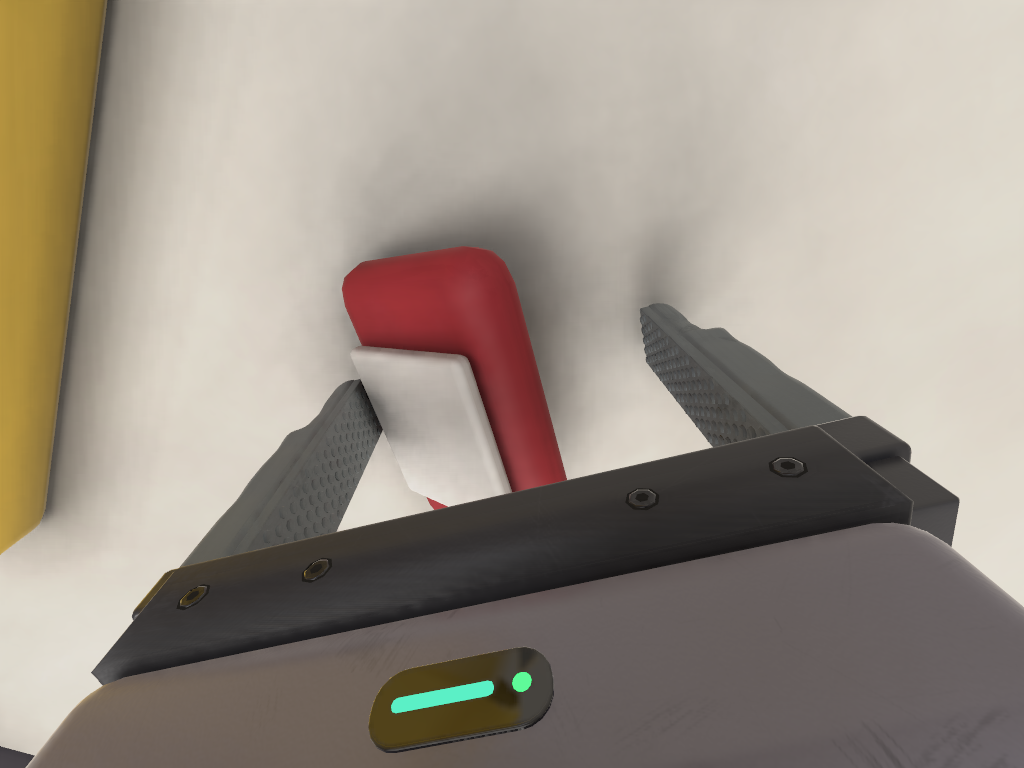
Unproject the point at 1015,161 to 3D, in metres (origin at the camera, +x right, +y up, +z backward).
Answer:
(0.184, 0.081, -0.169)

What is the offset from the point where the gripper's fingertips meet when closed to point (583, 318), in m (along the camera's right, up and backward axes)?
(0.032, 0.022, -0.008)

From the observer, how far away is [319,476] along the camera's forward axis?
0.14 meters

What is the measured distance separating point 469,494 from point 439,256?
0.262ft

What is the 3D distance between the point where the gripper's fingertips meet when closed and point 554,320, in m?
0.03

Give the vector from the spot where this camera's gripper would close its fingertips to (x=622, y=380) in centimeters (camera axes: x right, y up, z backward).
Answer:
(5.2, -0.4, -2.0)

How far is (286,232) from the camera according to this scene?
0.587 ft

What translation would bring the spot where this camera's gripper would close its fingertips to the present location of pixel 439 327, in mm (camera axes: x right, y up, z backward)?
(-18, 11, 50)

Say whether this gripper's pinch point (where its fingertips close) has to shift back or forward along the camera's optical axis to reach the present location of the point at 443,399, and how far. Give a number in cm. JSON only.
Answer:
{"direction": "back", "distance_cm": 4.5}

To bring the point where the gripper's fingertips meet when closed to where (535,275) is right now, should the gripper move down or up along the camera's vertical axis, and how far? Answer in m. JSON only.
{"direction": "up", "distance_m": 0.038}

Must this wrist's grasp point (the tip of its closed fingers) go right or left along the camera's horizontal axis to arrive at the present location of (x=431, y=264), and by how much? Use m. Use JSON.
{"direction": "left", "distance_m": 0.020}

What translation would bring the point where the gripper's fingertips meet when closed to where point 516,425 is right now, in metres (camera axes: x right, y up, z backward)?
(0.004, -0.018, 0.045)

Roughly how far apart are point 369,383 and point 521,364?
6.5 cm

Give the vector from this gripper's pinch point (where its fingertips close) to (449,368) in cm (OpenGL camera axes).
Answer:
(-1.5, -0.1, 5.5)

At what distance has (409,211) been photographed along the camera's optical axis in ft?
0.58

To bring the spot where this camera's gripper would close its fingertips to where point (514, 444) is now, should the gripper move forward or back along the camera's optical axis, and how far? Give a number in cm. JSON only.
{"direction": "back", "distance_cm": 4.2}

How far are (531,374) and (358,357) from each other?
67mm

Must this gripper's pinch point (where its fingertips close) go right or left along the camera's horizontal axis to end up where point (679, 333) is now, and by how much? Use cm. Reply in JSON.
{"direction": "right", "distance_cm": 5.5}

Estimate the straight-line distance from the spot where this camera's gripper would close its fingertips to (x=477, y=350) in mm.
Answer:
55

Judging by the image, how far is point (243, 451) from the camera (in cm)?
22.0
